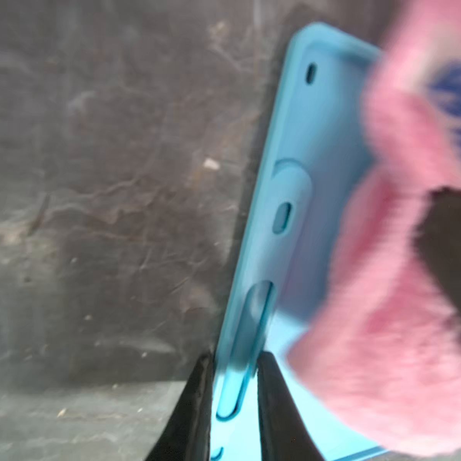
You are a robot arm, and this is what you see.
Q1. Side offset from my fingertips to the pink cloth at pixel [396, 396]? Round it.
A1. right: 2 in

